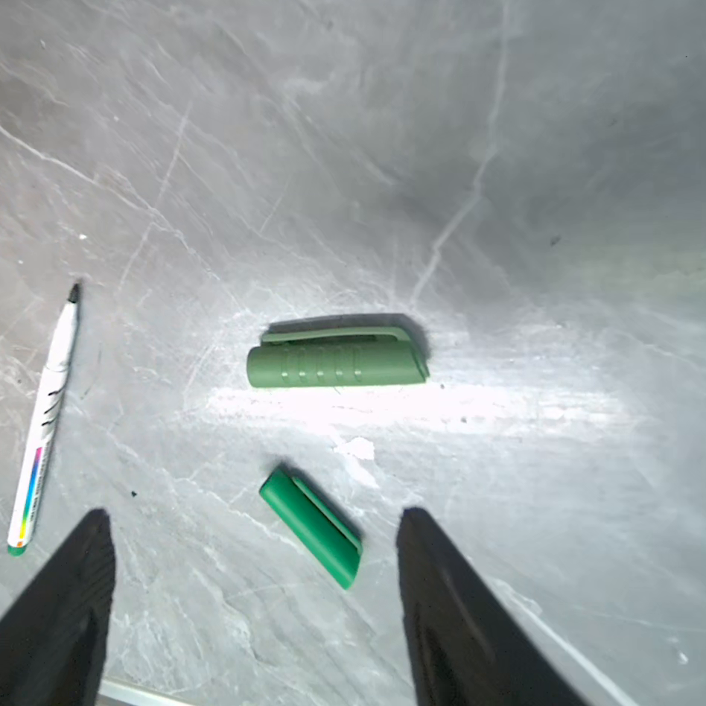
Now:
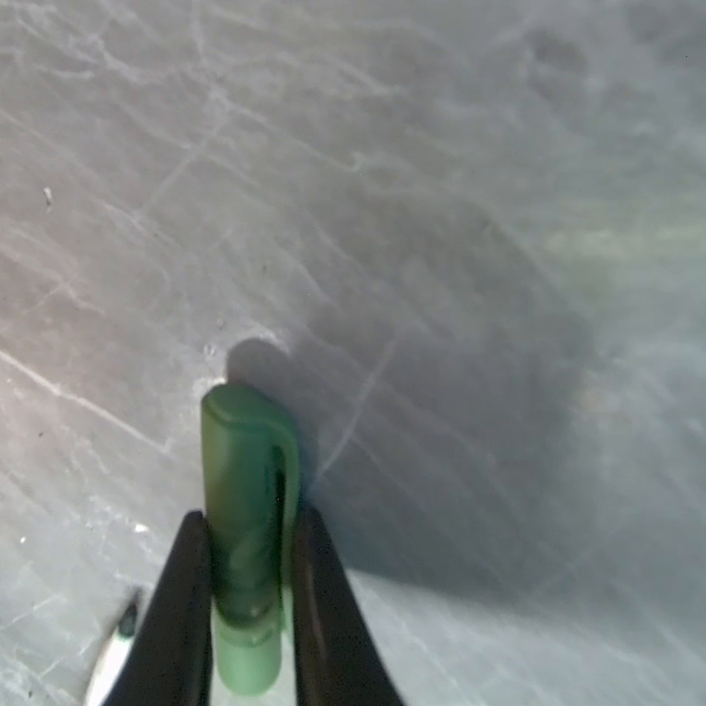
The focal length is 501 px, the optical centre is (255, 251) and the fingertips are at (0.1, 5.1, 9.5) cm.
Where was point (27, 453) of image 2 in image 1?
[26, 200]
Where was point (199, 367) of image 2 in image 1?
[110, 128]
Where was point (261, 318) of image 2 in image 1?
[137, 96]
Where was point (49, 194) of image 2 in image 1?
[43, 43]
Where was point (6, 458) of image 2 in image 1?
[15, 207]
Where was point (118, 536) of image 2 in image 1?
[71, 245]
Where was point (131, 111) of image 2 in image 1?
out of view
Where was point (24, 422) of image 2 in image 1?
[25, 180]
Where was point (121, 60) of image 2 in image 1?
out of view
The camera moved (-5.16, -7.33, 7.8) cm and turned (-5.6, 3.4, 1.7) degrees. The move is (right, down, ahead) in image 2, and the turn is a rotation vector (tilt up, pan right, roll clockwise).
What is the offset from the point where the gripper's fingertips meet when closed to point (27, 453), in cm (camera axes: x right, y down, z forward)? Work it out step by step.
Same point in image 1: (26, 200)
Lens distortion: small
Without the rotation = (26, 200) rotated by (5.6, -3.4, -1.7) degrees = (-17, 155)
Parallax in y = 155 - 453 = -298 px
Pixels from centre = 155 - 251 = -96 px
Depth = (focal length * move down - pixels from centre * move ahead) / parallax = (501 * (-7.33) - (-96) * 7.8) / (-298) = (-3672.33 - (-748.8)) / (-298) = -2923.53 / (-298) = 9.8 cm
Right of the camera ≈ -4.5 cm
Down from the camera ≈ 3.7 cm
Offset = (right, down, depth) - fingertips = (-4.5, 3.7, 9.8) - (0.1, 5.1, 9.5) = (-4.6, -1.4, 0.3) cm
Between the fingers? maybe
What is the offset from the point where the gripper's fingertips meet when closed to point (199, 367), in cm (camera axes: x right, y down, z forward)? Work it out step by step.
Same point in image 1: (110, 128)
Lens distortion: small, but non-square pixels can throw off triangulation
Estimated depth ≈ 8.7 cm
Right of the camera = (x - centre x) * depth / focal length = (199 - 255) * 8.7 / 501 = -1.0 cm
Down from the camera = (y - centre y) * depth / focal length = (367 - 251) * 8.7 / 501 = 2.0 cm
Offset = (right, down, depth) - fingertips = (-1.0, 2.0, 8.7) - (0.1, 5.1, 9.5) = (-1.1, -3.1, -0.8) cm
Between the fingers? no
